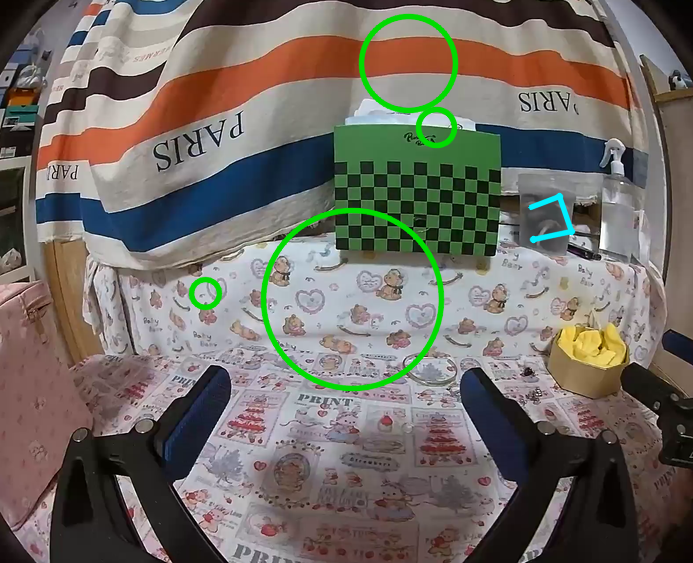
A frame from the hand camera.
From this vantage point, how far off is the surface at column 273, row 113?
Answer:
About 26.1 centimetres from the camera.
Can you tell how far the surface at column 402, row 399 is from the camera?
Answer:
Looks like 25.2 centimetres.
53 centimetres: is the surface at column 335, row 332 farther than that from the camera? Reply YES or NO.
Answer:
NO
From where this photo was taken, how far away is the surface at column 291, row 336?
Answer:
34.7 centimetres from the camera.
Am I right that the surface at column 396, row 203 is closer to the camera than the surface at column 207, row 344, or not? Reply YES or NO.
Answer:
YES
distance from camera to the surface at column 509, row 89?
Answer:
Maybe 28.7 centimetres.
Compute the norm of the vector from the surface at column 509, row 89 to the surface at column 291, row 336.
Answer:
They're about 50.4 centimetres apart.
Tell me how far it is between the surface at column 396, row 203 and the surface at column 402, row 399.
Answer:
That's roughly 19.8 centimetres.
